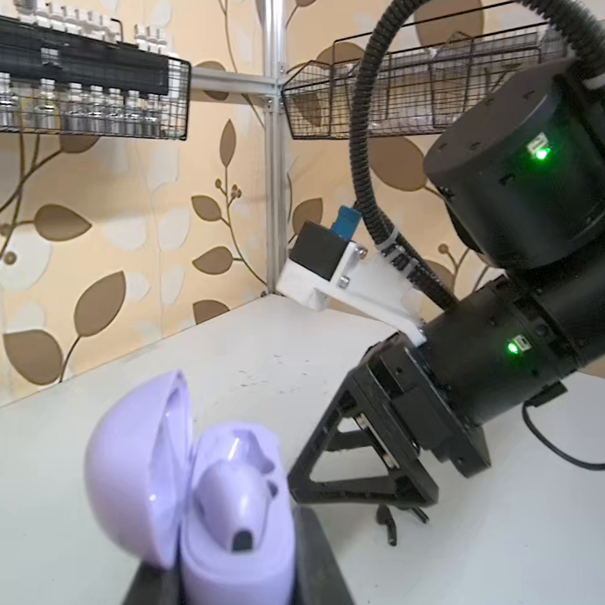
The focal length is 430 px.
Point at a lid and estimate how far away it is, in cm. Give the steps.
Location: (136, 458)
Opposite edges: (85, 461), (187, 470)
Size in pixels = √((187 - 85)² + (470 - 461)²) = 102 px
Real size ≈ 1.9 cm
Depth = focal length × real size / size in pixels = 430 × 1.9 / 102 = 8.0 cm
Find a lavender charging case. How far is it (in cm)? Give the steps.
Location: (187, 500)
Opposite edges: (149, 564), (281, 462)
Size in pixels = √((281 - 149)² + (564 - 462)²) = 167 px
Real size ≈ 2.9 cm
Depth = focal length × real size / size in pixels = 430 × 2.9 / 167 = 7.5 cm
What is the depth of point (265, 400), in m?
0.56
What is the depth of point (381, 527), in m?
0.37
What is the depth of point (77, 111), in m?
0.45
